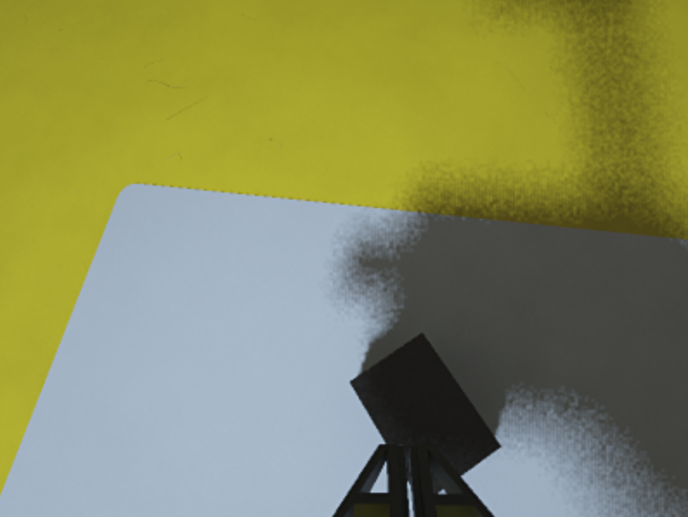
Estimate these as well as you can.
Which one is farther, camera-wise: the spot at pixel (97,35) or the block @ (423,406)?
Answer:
I'd go with the spot at pixel (97,35).
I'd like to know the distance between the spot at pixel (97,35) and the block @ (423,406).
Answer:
I get 11.3 in.
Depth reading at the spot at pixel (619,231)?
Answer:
I'd say 8.4 in.
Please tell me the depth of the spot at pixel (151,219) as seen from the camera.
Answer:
Somewhere near 9.6 in.
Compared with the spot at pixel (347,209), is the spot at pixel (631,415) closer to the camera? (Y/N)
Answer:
Y
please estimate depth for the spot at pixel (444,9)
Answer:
10.4 in, roughly.
